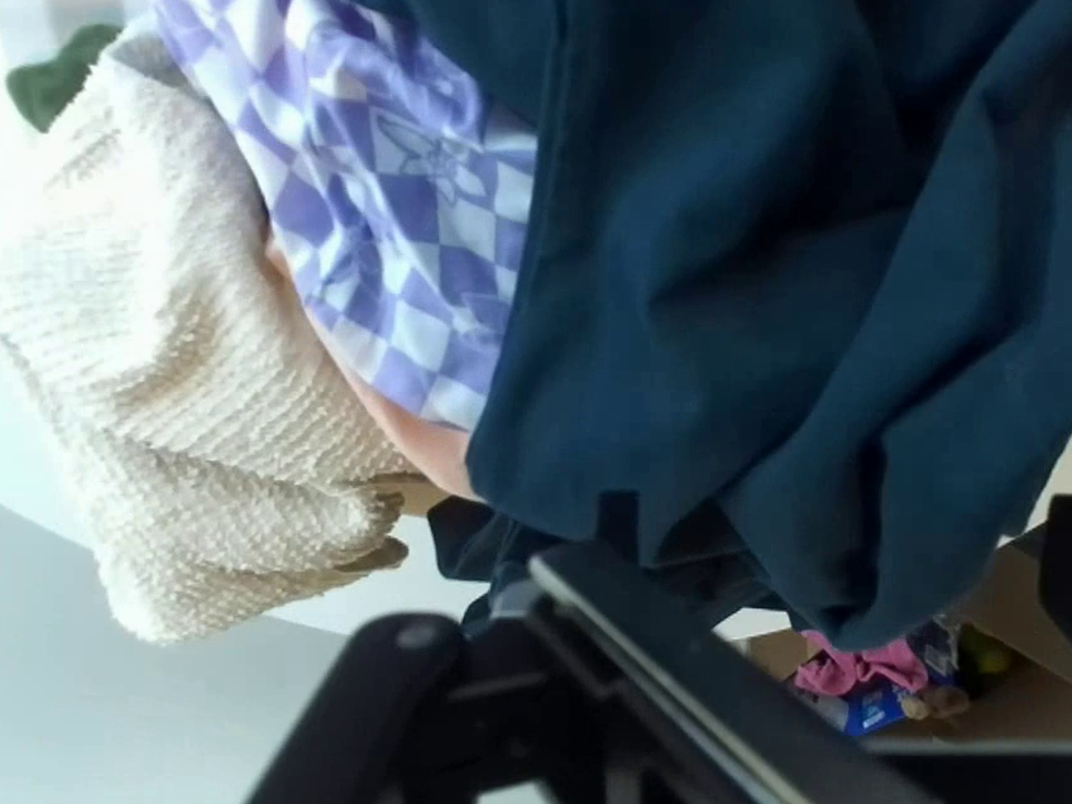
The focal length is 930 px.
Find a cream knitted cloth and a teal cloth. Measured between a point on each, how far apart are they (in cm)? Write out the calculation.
Cream knitted cloth: at (229, 460), depth ≈ 27.4 cm
Teal cloth: at (43, 84), depth ≈ 28.0 cm
Gap in the image plane ≈ 12.8 cm
Depth gap = 28.0 - 27.4 = 0.6 cm
Total distance = sqrt(gap in the image plane^2 + depth gap^2) = sqrt(12.8^2 + 0.6^2) = 12.8 cm
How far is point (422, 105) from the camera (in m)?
0.199
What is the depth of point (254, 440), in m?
0.270
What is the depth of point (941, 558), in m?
0.195
